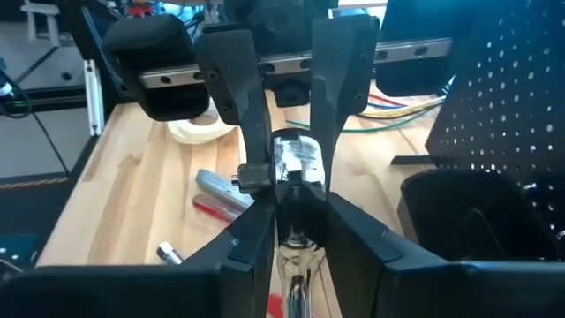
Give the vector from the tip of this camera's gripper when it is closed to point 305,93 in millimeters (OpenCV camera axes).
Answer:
(4, -57, 65)

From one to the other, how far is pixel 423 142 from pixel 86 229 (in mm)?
568

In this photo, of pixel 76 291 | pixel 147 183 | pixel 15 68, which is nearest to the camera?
pixel 76 291

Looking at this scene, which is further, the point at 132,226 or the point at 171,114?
the point at 132,226

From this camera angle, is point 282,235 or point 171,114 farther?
point 171,114

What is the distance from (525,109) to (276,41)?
0.29 meters

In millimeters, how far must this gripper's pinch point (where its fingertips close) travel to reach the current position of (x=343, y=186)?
359

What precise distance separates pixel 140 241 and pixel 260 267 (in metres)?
0.38

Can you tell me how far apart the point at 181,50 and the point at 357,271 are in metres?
0.14

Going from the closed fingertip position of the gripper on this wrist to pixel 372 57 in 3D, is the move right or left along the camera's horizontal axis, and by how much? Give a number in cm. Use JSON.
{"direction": "right", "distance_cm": 3.2}

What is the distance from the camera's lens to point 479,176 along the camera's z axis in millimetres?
310

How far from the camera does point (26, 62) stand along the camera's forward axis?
2.55 m

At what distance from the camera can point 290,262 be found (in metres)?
0.10

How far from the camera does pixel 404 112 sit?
582 millimetres

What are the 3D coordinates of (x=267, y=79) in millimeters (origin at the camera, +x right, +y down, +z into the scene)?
(-7, -44, 163)

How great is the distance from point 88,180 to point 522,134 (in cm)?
60.6

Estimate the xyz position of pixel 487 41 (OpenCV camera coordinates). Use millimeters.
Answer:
(245, -136, 336)

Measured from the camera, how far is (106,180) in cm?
47.7

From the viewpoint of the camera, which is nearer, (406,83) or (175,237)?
(406,83)

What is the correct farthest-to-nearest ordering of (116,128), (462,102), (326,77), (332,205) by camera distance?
(116,128) > (462,102) > (326,77) > (332,205)

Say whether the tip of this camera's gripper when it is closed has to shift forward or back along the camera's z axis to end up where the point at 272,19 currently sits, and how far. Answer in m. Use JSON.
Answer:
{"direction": "forward", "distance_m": 0.038}

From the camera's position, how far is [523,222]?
269 mm

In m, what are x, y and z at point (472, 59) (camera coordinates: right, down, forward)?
(0.245, -0.123, 0.364)

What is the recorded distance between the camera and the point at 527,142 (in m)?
0.29

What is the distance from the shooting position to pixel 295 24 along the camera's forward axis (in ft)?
0.48

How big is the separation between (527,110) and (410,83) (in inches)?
8.36

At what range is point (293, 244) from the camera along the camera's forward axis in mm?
97
